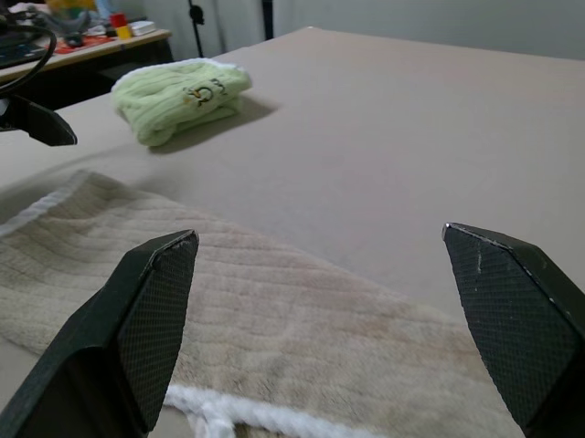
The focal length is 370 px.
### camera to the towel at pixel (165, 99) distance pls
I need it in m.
0.42 m

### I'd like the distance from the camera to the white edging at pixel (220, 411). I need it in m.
0.17 m

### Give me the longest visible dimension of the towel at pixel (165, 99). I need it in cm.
16 cm

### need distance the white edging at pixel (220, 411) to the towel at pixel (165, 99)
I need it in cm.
35 cm

